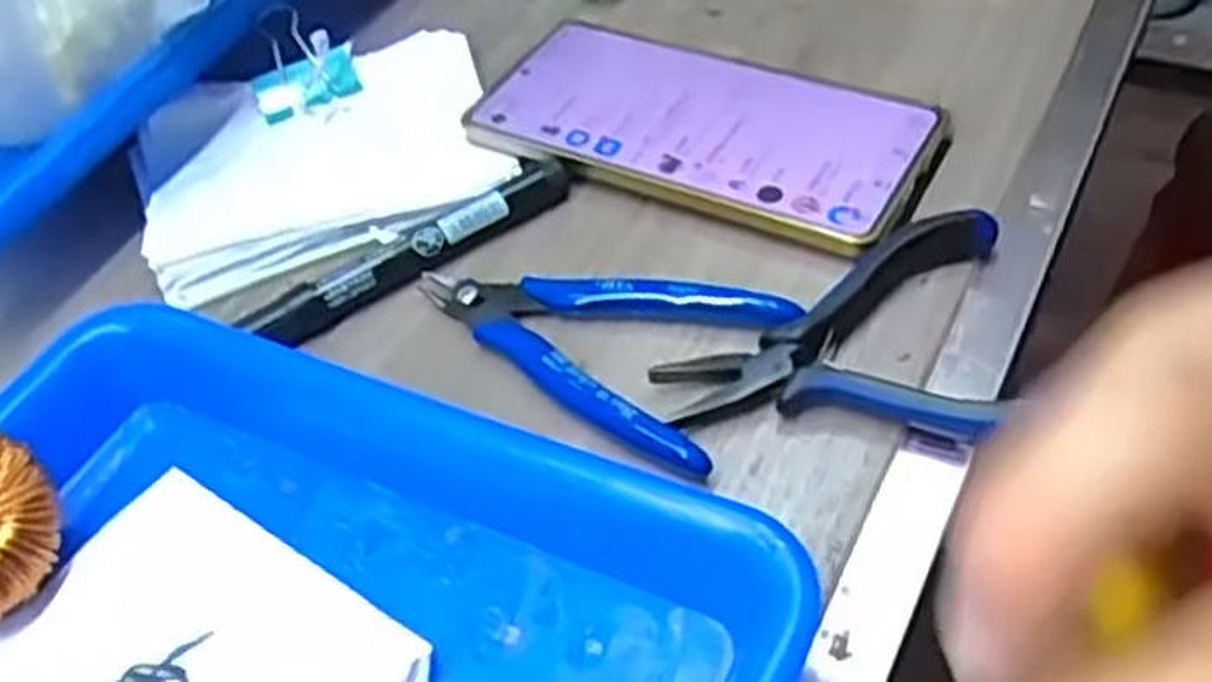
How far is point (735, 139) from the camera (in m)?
0.408
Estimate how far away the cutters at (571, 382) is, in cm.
36.0
